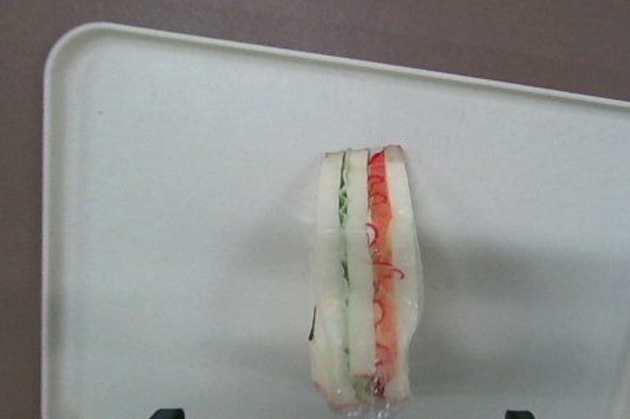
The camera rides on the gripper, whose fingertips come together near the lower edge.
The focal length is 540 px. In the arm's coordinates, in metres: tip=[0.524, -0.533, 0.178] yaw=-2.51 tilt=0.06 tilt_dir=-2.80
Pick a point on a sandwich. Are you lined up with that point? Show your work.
Sandwich: at (367, 289)
Where the gripper would land: (352, 326)
Gap right in the picture ≈ 0.008 m
Gap up in the picture ≈ 0.014 m
Picture right, in the arm's axes = (cos(yaw), sin(yaw)) = (cos(-2.51), sin(-2.51)) = (-0.807, -0.590)
Picture up, in the arm's axes = (-sin(yaw), cos(yaw)) = (0.590, -0.807)
Move = gap right · picture right + gap up · picture up = 0.008 · (-0.807, -0.590) + 0.014 · (0.590, -0.807) = (0.002, -0.016) m
Target = tip + move = (0.524, -0.533) + (0.002, -0.016) = (0.526, -0.549) m
Distance to move = √(0.002² + (-0.016)²) = 0.016 m
Lined up (within 0.02 m)? 0.016 < 0.02, so yes
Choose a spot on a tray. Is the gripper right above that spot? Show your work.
Tray: at (165, 182)
Where the gripper would land: (352, 326)
Gap right in the picture ≈ -0.107 m
Gap up in the picture ≈ 0.062 m
Picture right, in the arm's axes = (cos(yaw), sin(yaw)) = (cos(-2.51), sin(-2.51)) = (-0.807, -0.590)
Picture up, in the arm's axes = (-sin(yaw), cos(yaw)) = (0.590, -0.807)
Move = gap right · picture right + gap up · picture up = -0.107 · (-0.807, -0.590) + 0.062 · (0.590, -0.807) = (0.123, 0.013) m
Target = tip + move = (0.524, -0.533) + (0.123, 0.013) = (0.647, -0.520) m
Distance to move = √(0.123² + 0.013²) = 0.124 m
Lined up (within 0.02 m)? 0.124 ≥ 0.02, so no
